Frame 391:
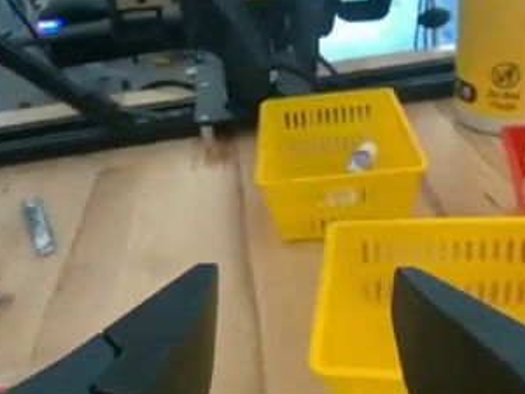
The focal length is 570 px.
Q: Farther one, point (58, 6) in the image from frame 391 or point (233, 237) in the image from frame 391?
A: Point (58, 6) in the image from frame 391
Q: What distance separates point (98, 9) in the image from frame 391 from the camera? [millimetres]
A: 886 millimeters
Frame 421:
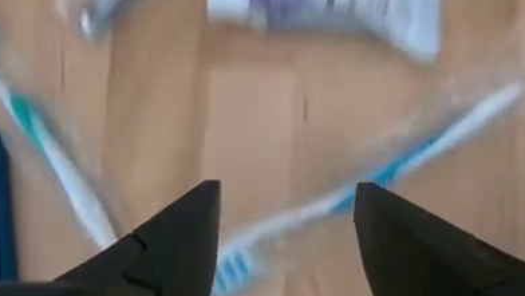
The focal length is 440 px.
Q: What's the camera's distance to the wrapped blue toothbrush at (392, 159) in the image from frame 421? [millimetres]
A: 182 millimeters
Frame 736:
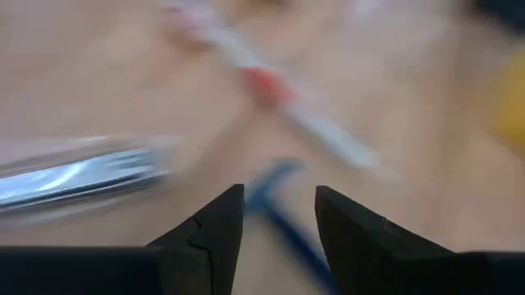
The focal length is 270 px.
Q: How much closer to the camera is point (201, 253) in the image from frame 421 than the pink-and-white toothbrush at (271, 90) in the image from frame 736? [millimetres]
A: 88 millimeters
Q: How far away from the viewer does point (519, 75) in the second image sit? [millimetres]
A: 180 millimeters
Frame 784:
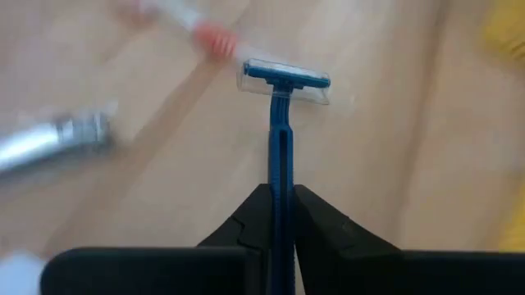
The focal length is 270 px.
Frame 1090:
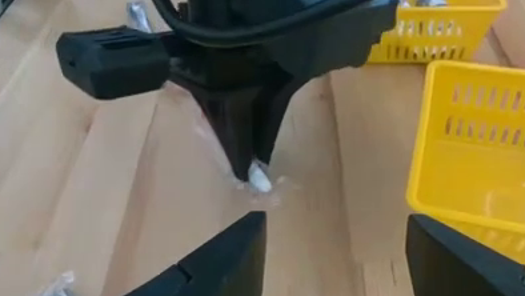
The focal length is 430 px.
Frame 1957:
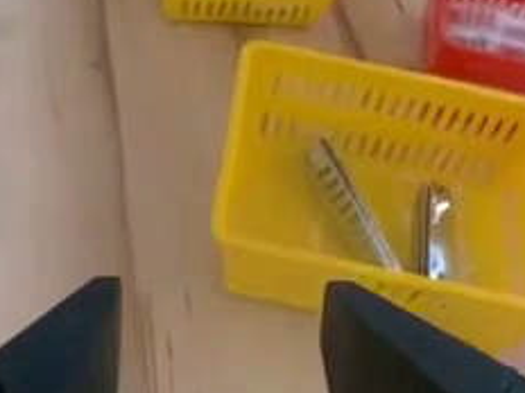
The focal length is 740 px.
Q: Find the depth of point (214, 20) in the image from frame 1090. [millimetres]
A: 210 millimeters
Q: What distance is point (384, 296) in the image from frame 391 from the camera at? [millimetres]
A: 318 millimeters
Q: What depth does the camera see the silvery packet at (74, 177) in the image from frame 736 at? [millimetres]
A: 110 millimeters
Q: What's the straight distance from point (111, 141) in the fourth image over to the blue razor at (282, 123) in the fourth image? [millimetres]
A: 86 millimeters
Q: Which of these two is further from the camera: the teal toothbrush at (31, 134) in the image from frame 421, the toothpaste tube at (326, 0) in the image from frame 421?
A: The teal toothbrush
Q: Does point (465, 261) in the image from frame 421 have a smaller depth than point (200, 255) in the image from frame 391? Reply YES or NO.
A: YES
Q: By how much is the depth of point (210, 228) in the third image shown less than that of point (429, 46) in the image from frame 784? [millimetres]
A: 130 millimeters
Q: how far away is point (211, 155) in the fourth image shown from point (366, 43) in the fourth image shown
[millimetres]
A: 140 millimeters
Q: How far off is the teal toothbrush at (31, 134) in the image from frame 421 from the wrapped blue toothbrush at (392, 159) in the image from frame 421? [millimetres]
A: 166 millimeters
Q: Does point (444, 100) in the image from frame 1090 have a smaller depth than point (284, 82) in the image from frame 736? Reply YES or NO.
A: NO
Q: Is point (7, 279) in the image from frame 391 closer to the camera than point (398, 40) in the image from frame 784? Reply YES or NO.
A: NO
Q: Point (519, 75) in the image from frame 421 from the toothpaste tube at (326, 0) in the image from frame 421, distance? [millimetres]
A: 86 millimeters
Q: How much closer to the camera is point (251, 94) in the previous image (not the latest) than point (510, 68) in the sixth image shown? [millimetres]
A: 145 millimeters
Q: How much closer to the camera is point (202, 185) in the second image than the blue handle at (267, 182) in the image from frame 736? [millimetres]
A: 40 millimeters
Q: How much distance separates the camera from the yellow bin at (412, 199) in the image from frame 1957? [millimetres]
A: 373 millimeters
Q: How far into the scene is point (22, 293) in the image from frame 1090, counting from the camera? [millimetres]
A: 250 millimeters
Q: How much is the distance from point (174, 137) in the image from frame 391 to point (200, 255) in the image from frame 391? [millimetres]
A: 221 millimeters
